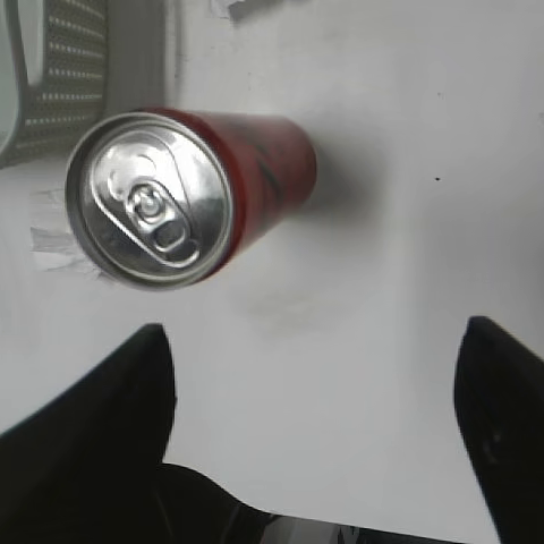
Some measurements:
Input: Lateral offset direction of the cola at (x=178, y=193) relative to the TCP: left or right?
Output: Left.
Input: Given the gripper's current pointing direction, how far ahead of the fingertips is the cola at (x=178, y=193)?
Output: 61 mm.
